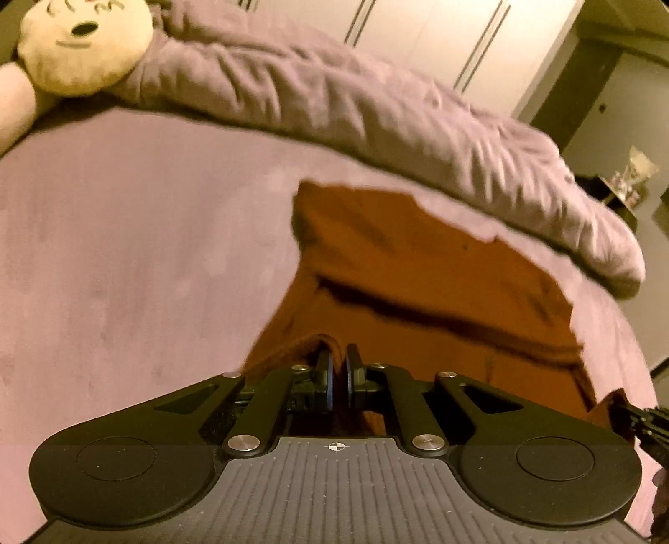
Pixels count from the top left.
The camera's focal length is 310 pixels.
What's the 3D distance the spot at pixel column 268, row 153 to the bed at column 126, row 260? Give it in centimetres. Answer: The direct distance between the spot at pixel column 268, row 153 and the bed at column 126, row 260 works out to 27.3cm.
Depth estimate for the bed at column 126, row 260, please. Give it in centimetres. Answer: The bed at column 126, row 260 is at a depth of 23.1cm.
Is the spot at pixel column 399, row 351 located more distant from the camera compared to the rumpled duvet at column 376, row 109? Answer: No.
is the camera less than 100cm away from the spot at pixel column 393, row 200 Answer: Yes.
